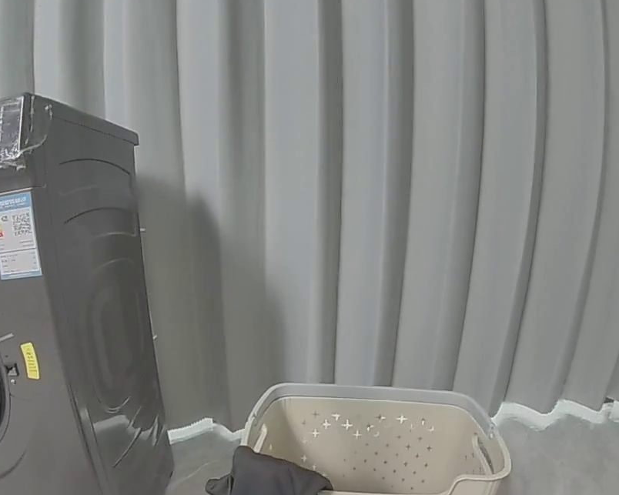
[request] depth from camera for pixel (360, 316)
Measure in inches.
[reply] 44.6 inches
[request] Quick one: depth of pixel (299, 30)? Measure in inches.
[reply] 40.0 inches
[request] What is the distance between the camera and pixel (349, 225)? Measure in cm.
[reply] 112.6 centimetres
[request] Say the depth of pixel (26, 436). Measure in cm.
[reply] 50.2 centimetres
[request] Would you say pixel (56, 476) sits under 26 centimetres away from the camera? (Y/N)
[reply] N
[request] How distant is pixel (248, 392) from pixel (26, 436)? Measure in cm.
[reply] 70.5 centimetres
